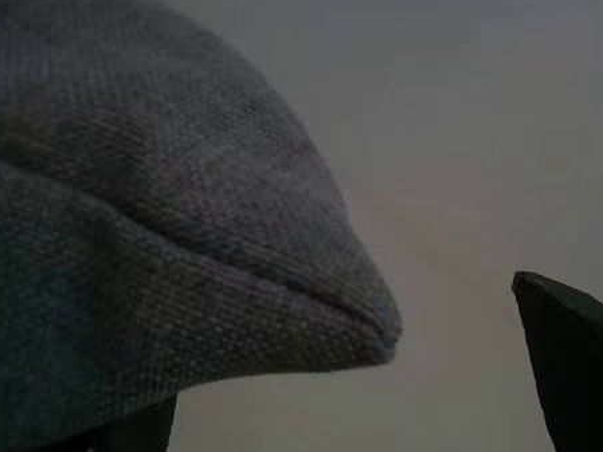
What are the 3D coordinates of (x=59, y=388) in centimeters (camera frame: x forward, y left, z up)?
(6.1, 2.7, -1.8)

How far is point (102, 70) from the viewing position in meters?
0.068

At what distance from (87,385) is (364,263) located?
35mm

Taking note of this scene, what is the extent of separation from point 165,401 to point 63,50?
4.8 cm

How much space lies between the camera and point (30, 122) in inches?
2.43

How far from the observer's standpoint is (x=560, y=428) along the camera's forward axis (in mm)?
88

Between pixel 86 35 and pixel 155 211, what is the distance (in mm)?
27

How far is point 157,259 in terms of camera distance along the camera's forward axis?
6.0 centimetres

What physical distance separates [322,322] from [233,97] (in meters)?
0.035

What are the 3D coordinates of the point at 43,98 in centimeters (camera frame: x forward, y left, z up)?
(6.3, 3.0, 1.5)

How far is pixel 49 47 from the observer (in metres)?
0.067

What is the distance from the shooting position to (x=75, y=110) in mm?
63

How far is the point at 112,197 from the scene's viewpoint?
62 millimetres

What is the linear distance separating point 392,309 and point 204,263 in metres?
0.024

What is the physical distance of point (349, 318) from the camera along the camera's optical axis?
2.47 inches

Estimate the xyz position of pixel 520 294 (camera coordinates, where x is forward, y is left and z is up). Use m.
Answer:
(0.106, -0.042, -0.013)

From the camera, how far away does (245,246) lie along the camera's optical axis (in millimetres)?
62
